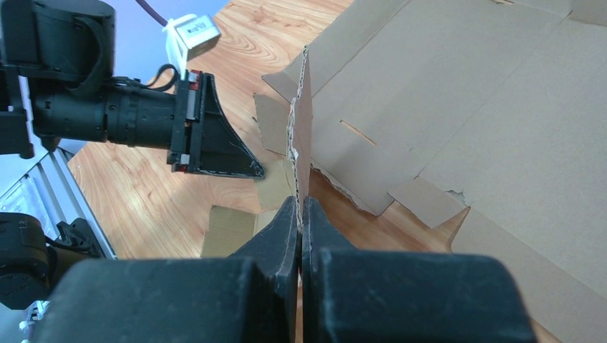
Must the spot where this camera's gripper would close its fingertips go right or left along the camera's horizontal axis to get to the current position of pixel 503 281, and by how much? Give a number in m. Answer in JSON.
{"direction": "right", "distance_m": 0.028}

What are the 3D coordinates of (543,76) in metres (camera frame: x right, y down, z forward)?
(0.265, -0.102, 0.330)

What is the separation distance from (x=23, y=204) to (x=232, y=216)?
442 mm

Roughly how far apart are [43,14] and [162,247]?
28.7 centimetres

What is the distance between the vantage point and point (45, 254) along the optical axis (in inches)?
13.21

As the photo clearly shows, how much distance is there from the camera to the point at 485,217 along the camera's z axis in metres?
0.29

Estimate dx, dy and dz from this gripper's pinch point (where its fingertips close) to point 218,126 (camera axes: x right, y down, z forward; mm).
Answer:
(-77, -62, 165)

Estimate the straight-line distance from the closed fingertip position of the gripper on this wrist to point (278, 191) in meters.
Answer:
0.23

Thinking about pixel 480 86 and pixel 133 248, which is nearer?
pixel 480 86

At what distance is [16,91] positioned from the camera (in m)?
0.23

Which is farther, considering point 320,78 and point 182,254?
point 320,78

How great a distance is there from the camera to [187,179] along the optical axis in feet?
1.45

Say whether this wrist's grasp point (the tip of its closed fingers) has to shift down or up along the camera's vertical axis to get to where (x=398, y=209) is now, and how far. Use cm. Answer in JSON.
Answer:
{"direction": "down", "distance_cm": 2.5}

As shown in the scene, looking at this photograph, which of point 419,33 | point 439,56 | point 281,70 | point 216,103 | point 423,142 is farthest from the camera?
point 281,70

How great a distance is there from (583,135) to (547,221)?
9.7 centimetres

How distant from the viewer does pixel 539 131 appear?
30.7 cm

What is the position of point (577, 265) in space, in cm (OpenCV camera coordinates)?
(23.1, 8.0, 25.3)

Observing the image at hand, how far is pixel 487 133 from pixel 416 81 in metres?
0.11

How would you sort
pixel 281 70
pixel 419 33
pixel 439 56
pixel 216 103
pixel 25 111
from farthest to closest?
pixel 281 70 > pixel 419 33 > pixel 439 56 > pixel 216 103 > pixel 25 111

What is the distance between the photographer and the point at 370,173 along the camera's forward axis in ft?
1.15

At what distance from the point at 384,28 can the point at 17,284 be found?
1.757 ft

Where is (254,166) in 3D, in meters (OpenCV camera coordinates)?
(-0.050, -0.004, 0.339)

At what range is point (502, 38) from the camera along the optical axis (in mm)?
366

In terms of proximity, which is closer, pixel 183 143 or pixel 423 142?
pixel 183 143

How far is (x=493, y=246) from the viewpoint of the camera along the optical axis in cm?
27.6

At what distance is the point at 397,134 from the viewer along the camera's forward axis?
36.0 cm

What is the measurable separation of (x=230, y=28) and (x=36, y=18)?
38.7 centimetres
